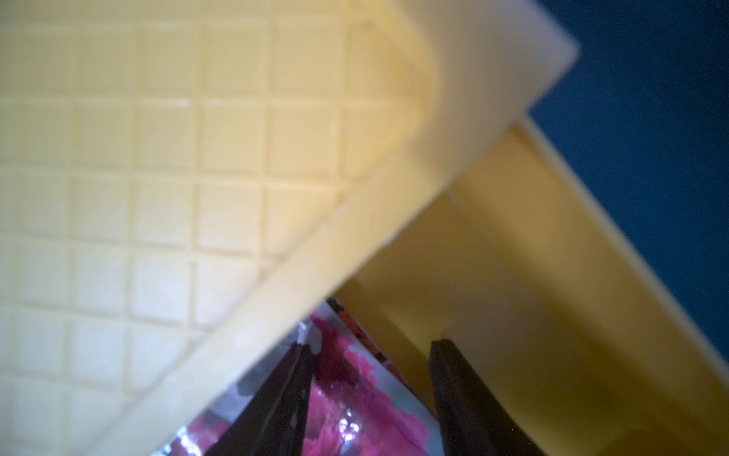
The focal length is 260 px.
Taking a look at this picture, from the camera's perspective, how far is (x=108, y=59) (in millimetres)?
63

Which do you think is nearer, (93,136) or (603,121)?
(93,136)

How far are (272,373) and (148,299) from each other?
0.127 ft

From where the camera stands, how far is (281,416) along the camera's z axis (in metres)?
0.07

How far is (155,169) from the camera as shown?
0.06m

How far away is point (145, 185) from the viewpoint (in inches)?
2.52

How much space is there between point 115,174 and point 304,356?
0.07 m

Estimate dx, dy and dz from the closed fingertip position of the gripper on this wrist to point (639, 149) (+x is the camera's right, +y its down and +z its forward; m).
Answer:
(0.238, -0.106, 0.131)

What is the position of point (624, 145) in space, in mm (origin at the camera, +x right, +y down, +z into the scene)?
(231, -59, 226)

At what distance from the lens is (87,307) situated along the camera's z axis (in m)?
0.07

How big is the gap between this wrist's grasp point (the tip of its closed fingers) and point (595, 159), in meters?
0.26

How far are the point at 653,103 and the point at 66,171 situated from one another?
0.38m

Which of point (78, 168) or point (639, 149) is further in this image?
point (639, 149)

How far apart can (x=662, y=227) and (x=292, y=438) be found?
0.32 meters

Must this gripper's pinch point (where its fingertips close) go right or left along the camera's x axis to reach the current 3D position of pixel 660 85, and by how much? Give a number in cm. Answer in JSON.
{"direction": "right", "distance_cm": 25.5}

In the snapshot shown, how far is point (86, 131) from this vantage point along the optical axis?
6.5 cm

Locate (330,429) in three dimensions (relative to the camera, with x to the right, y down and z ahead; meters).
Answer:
(-0.015, 0.087, 0.112)

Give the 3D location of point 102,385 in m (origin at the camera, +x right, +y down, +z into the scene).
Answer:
(-0.070, 0.042, 0.068)

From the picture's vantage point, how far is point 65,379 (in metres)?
0.07

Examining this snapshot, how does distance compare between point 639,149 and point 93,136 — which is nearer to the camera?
point 93,136

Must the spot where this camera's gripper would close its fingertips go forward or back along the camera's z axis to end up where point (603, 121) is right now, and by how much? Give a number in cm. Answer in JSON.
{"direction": "forward", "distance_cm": 13.4}

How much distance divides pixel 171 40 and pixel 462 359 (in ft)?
0.38

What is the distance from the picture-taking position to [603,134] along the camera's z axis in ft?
0.75

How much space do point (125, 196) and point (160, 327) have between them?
0.107 feet

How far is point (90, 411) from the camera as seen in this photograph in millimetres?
68
